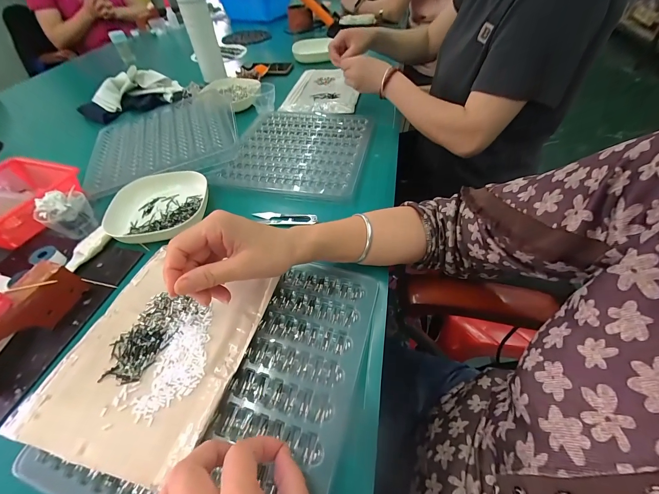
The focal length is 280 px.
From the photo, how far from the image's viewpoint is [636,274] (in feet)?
0.58

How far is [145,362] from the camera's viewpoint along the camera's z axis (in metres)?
0.27

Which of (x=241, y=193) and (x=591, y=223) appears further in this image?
(x=241, y=193)

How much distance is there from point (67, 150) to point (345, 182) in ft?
6.75

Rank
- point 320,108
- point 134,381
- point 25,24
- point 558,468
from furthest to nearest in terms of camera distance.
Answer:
point 25,24 > point 320,108 > point 134,381 > point 558,468

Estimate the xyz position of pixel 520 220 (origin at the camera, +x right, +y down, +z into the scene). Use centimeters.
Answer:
(17.8, -2.5, 26.6)

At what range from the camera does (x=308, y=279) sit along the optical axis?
35.0cm

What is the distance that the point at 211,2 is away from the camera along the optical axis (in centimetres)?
164.4

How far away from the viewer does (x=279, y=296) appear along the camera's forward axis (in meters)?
0.34

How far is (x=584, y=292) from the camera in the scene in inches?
8.05

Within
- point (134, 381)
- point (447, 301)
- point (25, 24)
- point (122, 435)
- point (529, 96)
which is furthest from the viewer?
point (25, 24)

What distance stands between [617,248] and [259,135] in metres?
0.57

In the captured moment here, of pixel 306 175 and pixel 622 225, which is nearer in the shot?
pixel 622 225

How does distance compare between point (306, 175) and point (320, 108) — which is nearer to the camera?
point (306, 175)

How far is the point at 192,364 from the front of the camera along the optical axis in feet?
0.89

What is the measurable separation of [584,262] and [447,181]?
0.46 meters

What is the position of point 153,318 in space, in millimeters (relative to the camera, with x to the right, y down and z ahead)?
(-188, 77, 304)

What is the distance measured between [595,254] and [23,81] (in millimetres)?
2242

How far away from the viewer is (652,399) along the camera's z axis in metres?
0.15

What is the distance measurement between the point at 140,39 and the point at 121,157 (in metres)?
1.21

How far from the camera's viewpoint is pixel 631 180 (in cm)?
19.8

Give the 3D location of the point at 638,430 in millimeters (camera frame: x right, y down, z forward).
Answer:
(166, 99, 153)

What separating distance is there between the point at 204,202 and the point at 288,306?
0.809 feet
